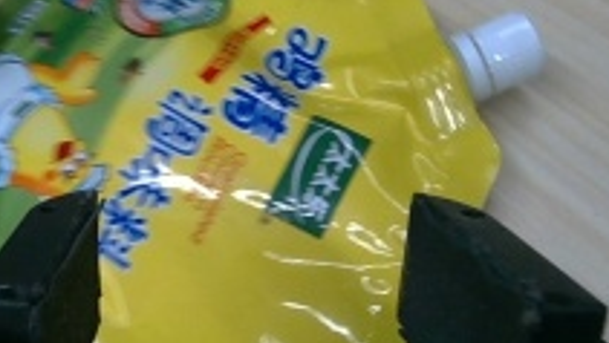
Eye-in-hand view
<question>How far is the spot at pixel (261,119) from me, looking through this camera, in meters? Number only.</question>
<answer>0.193</answer>
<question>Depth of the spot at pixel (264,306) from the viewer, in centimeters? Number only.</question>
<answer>17.4</answer>
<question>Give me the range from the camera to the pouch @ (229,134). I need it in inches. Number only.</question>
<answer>7.6</answer>
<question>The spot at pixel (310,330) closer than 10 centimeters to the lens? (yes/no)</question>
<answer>No</answer>
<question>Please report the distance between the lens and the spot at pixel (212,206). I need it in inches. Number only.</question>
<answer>7.3</answer>
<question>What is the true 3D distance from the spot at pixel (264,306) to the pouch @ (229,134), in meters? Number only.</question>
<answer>0.054</answer>
